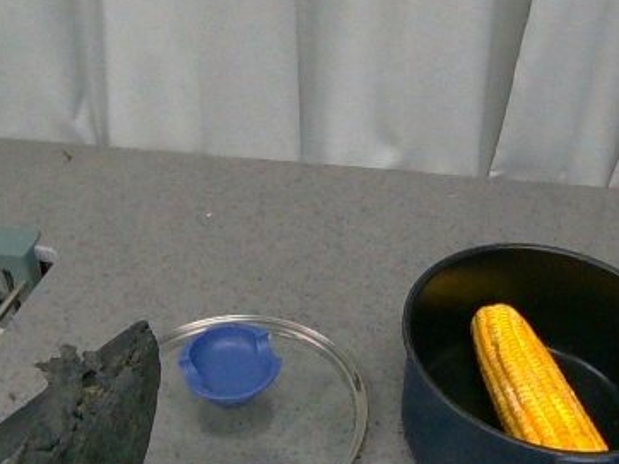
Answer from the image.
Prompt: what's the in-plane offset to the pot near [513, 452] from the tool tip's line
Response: 6 cm to the right, 20 cm down.

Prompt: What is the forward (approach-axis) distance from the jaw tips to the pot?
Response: 15 cm.

